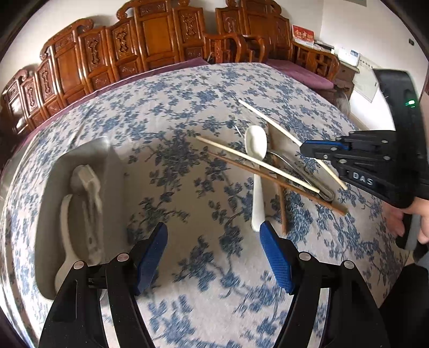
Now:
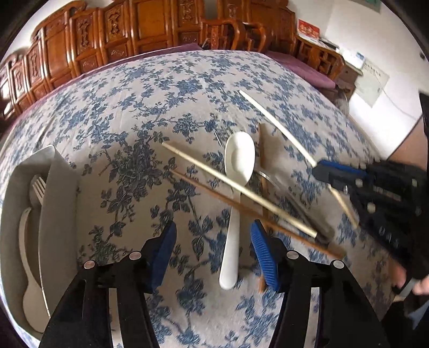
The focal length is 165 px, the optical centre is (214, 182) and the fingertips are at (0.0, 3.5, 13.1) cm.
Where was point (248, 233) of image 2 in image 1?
[268, 191]
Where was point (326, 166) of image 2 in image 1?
[309, 144]
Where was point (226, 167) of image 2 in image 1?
[247, 150]
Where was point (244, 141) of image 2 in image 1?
[258, 132]
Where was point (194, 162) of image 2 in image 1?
[223, 148]
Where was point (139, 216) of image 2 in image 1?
[185, 186]
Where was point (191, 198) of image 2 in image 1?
[224, 171]
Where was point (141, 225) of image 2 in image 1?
[187, 193]
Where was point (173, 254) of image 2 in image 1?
[214, 211]
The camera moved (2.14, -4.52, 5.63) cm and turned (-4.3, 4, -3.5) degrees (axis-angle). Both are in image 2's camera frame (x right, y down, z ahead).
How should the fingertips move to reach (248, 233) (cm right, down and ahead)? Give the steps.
Match in image 1: (268, 191)
Lens distortion: small
Corrected for the turn = (268, 191) rotated by (4.3, -4, 3.5) degrees = (255, 181)
Disparity in y = 181 - 233 = -52 px
Pixels from centre = 181 - 182 = -1 px
Depth = (focal length * move down - pixels from centre * move ahead) / disparity = (165 * (-4.52) - (-1) * 5.63) / (-52) = (-745.8 - (-5.63)) / (-52) = -740.17 / (-52) = 14.2 cm
Right of the camera ≈ 3.1 cm
Down from the camera ≈ 4.6 cm
Offset = (right, down, depth) - fingertips = (3.1, 4.6, 14.2) - (0.0, 3.5, 13.1) = (3.1, 1.1, 1.1) cm
Between the fingers? maybe
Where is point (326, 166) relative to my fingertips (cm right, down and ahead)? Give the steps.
Match in image 1: (309, 144)
Lens distortion: too large to triangulate
Depth by eye ≈ 12.3 cm
Right of the camera ≈ 10.1 cm
Down from the camera ≈ -1.4 cm
Offset = (right, down, depth) - fingertips = (10.1, -1.4, 12.3) - (0.0, 3.5, 13.1) = (10.1, -4.9, -0.8) cm
Between the fingers? no
